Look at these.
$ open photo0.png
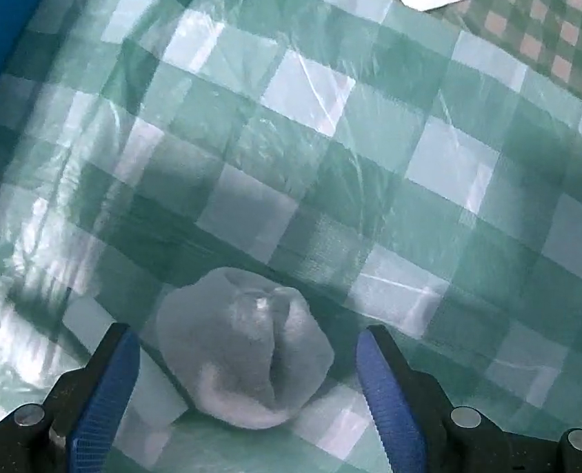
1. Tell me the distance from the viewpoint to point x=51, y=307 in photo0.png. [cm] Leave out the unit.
18.5
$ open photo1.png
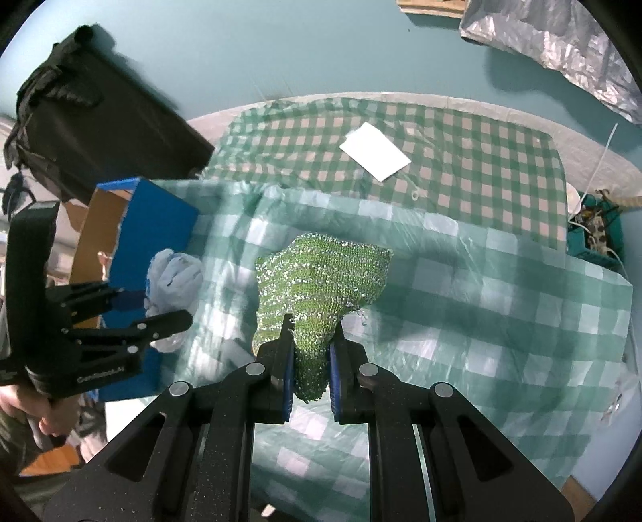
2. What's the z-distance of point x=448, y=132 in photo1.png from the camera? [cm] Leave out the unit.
55.1
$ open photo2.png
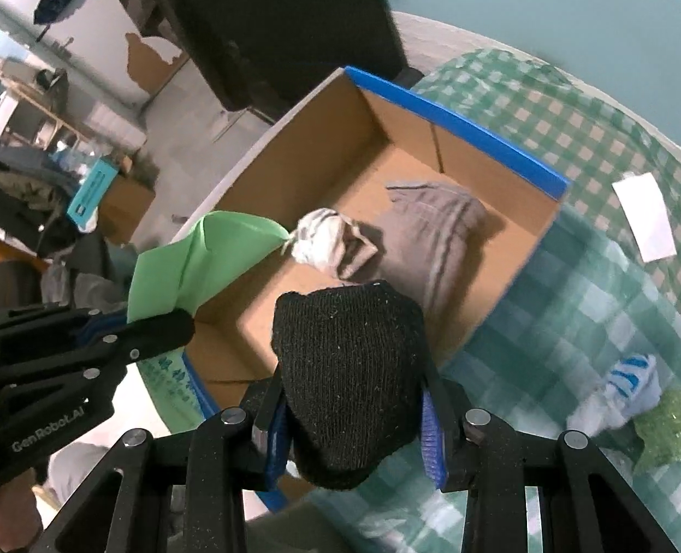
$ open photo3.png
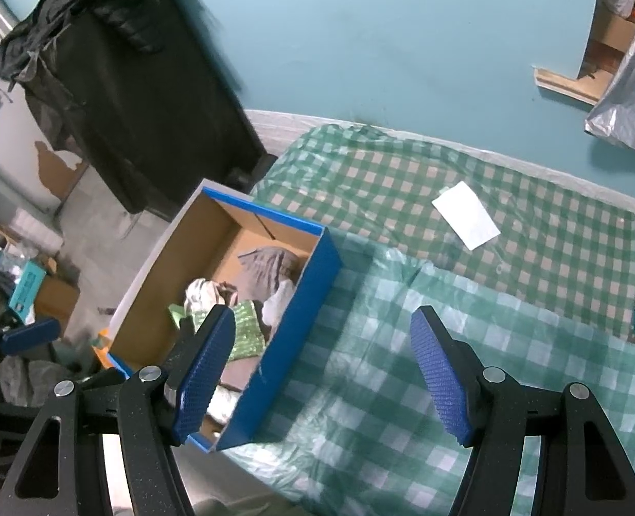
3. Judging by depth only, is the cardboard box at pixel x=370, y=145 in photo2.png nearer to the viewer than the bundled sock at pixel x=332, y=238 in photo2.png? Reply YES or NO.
NO.
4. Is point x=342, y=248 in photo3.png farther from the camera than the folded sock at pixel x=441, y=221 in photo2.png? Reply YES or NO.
YES.
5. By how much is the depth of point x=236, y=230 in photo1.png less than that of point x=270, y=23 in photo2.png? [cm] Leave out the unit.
33.6
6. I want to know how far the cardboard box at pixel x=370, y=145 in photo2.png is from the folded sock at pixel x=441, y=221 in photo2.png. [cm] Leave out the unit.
15.9
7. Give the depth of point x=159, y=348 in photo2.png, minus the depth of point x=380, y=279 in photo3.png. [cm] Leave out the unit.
-30.8
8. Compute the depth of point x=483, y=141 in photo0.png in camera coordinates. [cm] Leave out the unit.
16.6
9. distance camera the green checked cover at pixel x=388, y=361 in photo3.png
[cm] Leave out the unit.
40.0
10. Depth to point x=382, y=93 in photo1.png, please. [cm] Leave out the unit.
61.4
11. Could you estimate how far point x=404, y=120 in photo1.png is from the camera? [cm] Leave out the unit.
59.2
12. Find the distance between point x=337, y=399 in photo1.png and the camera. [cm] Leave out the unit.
6.8
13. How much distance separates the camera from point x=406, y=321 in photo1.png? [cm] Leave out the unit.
20.9
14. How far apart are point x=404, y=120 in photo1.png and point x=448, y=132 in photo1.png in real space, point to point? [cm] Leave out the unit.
13.2
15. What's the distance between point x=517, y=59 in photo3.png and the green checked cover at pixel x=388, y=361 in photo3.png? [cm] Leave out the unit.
67.3
